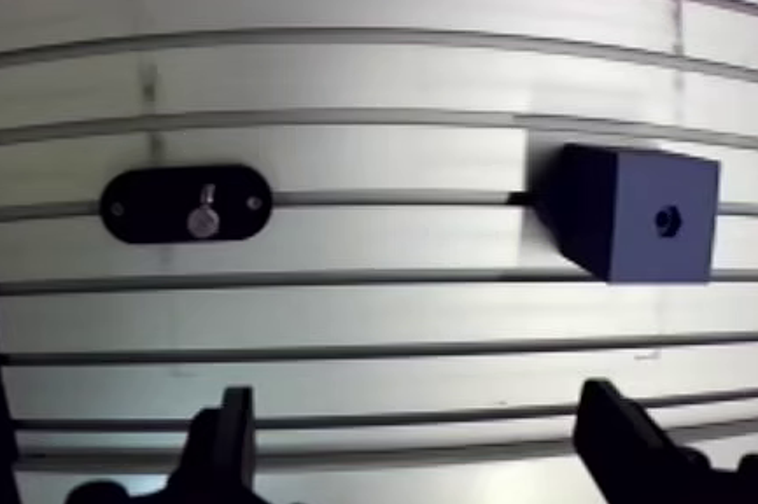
<question>the dark blue block at (625, 198) or the black oval holder at (200, 203) nearer to camera</question>
<answer>the dark blue block</answer>
<question>Is the width of the black oval holder at (200, 203) above 8 cm? Answer yes or no.</question>
<answer>no</answer>
<question>How long do you think the black oval holder at (200, 203) is? A rough figure will do.</question>
<answer>10 cm</answer>
